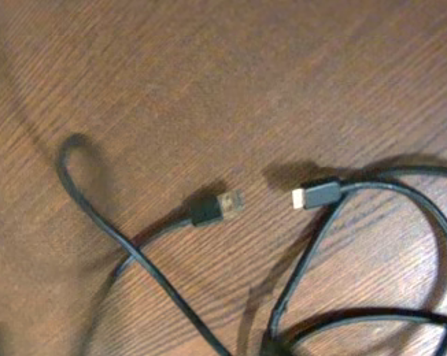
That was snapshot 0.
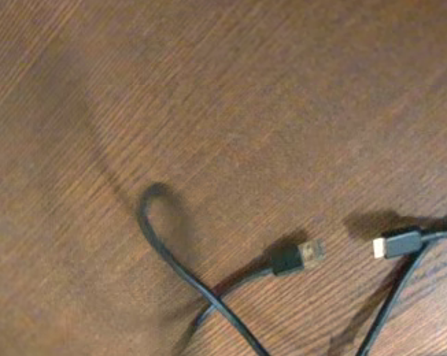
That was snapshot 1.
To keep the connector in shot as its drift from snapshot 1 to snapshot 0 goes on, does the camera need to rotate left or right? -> left
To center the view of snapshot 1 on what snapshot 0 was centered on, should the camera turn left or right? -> right
